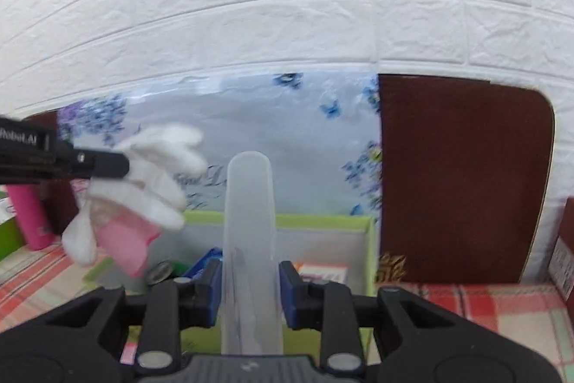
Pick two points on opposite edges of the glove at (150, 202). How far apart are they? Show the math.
Physical size ~ 6.4 cm
Endpoints: (104, 179), (184, 220)
Size in the image = sqrt((184 - 104)**2 + (220 - 179)**2) = 90 px
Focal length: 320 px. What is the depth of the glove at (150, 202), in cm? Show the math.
Distance from the camera = focal length * physical size / size in the image = 320 * 6.4 / 90 = 22.8 cm
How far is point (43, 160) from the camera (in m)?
0.144
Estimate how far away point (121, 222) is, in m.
0.230
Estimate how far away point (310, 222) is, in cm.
35.7
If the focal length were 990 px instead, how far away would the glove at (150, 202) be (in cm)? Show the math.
Distance from the camera = focal length * physical size / size in the image = 990 * 6.4 / 90 = 70.4 cm
